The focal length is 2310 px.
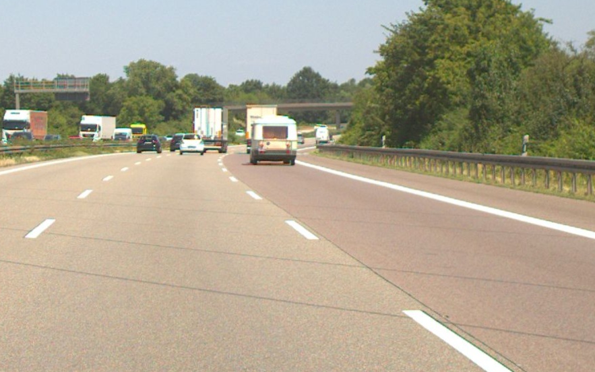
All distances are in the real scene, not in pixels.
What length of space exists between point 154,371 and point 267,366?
2.45ft

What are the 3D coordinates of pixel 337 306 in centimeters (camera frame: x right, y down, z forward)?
(33, 101, 1956)

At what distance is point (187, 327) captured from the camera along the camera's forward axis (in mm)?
17357

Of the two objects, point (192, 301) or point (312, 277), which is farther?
point (312, 277)

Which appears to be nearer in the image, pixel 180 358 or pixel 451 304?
pixel 180 358

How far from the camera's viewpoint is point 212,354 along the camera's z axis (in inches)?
605

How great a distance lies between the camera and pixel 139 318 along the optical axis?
18.1 m

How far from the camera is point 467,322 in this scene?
17.9 meters

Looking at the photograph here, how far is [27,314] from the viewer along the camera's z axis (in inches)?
719

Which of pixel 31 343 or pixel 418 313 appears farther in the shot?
pixel 418 313

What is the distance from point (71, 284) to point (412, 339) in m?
6.17

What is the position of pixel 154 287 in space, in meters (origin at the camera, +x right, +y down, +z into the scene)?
(-1.32, 0.93, 21.35)

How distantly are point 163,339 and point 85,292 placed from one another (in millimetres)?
4504

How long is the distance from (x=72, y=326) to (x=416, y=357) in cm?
327

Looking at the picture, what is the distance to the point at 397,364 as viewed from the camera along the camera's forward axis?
1475 centimetres

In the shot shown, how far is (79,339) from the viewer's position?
637 inches

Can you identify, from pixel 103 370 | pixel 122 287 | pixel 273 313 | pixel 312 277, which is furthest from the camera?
pixel 312 277

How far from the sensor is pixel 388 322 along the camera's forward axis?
707 inches

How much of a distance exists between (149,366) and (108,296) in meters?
5.65

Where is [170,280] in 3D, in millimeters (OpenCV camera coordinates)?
(-1225, 913, 22377)

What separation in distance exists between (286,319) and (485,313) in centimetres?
168

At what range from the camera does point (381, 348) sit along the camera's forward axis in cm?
1584

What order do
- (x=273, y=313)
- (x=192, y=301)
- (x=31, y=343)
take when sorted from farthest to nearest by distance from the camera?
(x=192, y=301) → (x=273, y=313) → (x=31, y=343)
